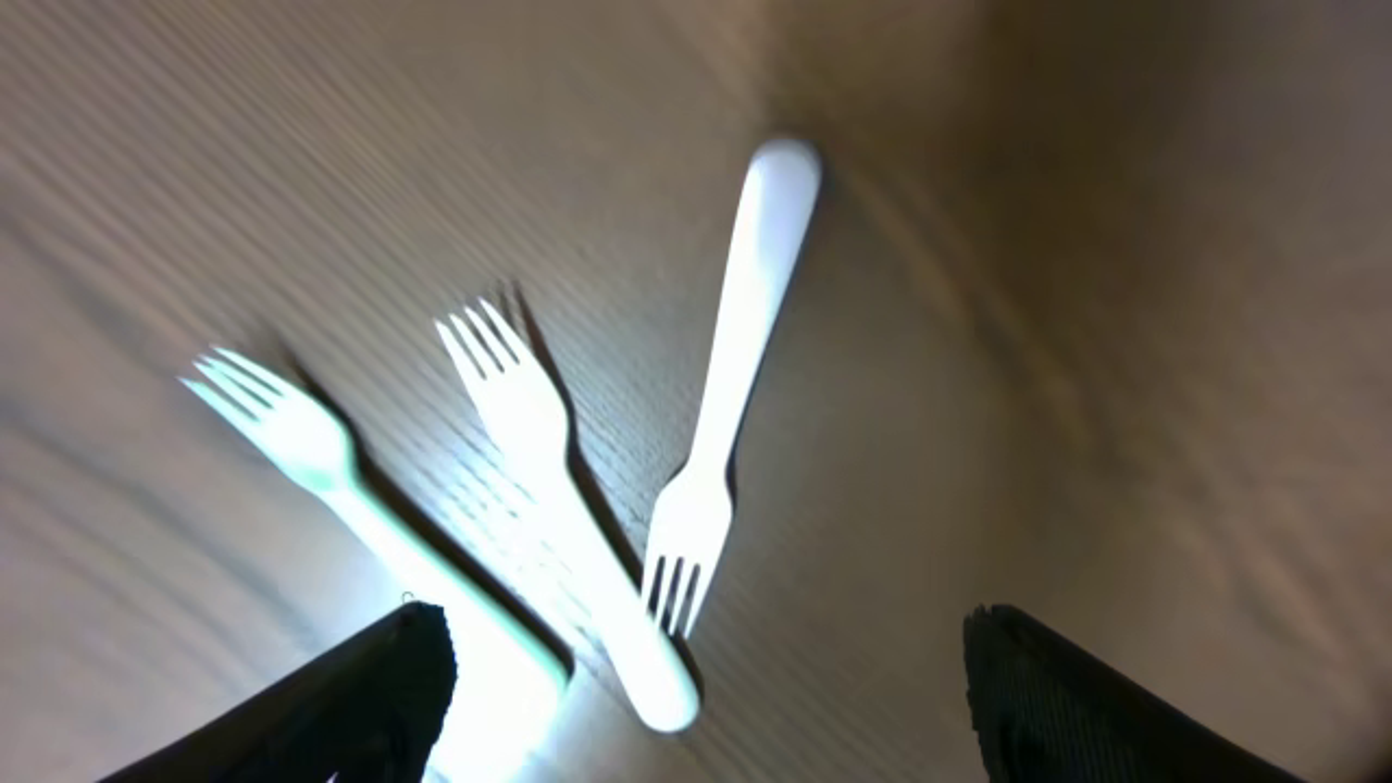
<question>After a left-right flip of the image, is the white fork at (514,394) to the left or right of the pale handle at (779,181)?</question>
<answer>Right.</answer>
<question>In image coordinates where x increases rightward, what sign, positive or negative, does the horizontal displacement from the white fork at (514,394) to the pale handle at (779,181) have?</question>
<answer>Positive.</answer>
